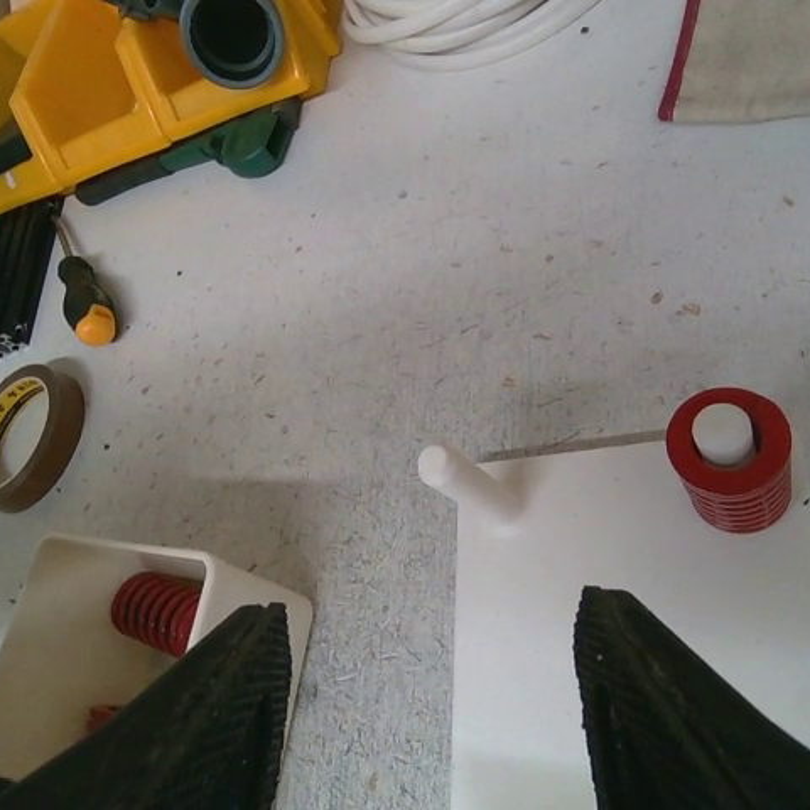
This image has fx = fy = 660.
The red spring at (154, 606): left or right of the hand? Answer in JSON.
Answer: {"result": "left"}
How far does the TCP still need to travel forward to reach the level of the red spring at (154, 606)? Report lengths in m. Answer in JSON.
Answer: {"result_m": 0.142}
